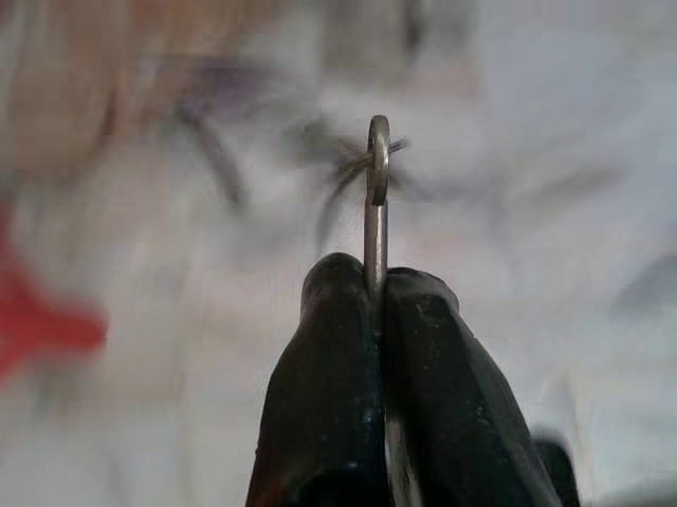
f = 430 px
The real-world distance between pixel <321, 97> and pixel <77, 233> is approximately 528 mm.
Pixel <350, 91> appears at a camera distance of 841 mm.
Looking through the camera, pixel <591, 83> is about 835 mm away.
Pixel <459, 180> sits 786 mm from the camera.
